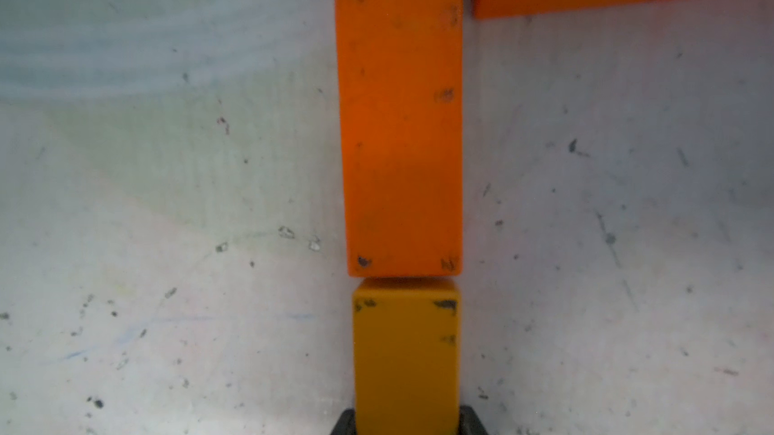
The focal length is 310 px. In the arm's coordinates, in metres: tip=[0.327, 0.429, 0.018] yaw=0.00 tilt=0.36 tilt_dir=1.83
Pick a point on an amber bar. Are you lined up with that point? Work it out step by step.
Amber bar: pixel (407, 341)
Where the gripper would land: (402, 420)
Offset right in the image ≈ 0.002 m
Offset up in the image ≈ 0.030 m
Image right, in the arm's axes = (cos(yaw), sin(yaw)) = (cos(0.00), sin(0.00)) = (1.000, 0.000)
Image up, in the arm's axes = (-sin(yaw), cos(yaw)) = (0.000, 1.000)
Move = offset right × image right + offset up × image up = 0.002 × (1.000, 0.000) + 0.030 × (0.000, 1.000) = (0.002, 0.030) m
New position = tip + move = (0.327, 0.429) + (0.002, 0.030) = (0.329, 0.459) m
Distance to move = √(0.002² + 0.030²) = 0.030 m
Lined up (within 0.02 m)? 0.030 ≥ 0.02, so no
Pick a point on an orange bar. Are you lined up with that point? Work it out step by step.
Orange bar: pixel (401, 120)
Where the gripper would land: (402, 420)
Offset right in the image ≈ 0.001 m
Offset up in the image ≈ 0.080 m
Image right, in the arm's axes = (cos(yaw), sin(yaw)) = (cos(0.00), sin(0.00)) = (1.000, 0.000)
Image up, in the arm's axes = (-sin(yaw), cos(yaw)) = (0.000, 1.000)
Move = offset right × image right + offset up × image up = 0.001 × (1.000, 0.000) + 0.080 × (0.000, 1.000) = (0.001, 0.080) m
New position = tip + move = (0.327, 0.429) + (0.001, 0.080) = (0.328, 0.509) m
Distance to move = √(0.001² + 0.080²) = 0.080 m
Lined up (within 0.02 m)? 0.080 ≥ 0.02, so no
